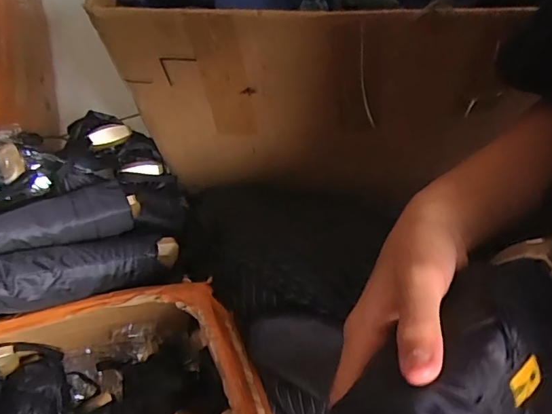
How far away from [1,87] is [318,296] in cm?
49.4

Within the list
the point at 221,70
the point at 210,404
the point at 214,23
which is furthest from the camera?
the point at 210,404

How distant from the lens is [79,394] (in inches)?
21.45

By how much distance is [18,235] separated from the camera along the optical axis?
0.418m

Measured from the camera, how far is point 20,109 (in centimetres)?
67.4

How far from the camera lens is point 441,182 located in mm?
298

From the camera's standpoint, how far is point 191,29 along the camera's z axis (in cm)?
38.9

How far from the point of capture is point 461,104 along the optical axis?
43.0 cm

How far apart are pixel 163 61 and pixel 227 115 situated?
8.0 cm

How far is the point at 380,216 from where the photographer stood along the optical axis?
0.533 meters

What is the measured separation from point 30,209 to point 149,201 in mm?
139

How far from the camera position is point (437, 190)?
11.47 inches

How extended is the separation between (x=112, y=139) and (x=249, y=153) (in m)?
0.145

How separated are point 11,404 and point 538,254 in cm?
49.3

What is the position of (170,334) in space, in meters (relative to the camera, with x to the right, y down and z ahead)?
(-0.121, 0.146, 0.538)

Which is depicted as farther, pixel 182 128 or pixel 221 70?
pixel 182 128

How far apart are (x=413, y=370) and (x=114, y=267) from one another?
0.326 metres

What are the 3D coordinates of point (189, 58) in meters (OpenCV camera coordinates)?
(-0.076, -0.131, 0.417)

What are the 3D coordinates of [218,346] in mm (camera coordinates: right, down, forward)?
(-49, 118, 397)

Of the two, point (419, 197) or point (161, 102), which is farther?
point (161, 102)

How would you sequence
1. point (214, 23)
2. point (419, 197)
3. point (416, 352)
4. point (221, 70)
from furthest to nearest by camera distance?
point (221, 70)
point (214, 23)
point (419, 197)
point (416, 352)

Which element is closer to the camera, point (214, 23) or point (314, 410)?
point (214, 23)

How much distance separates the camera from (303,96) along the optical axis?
44.4cm
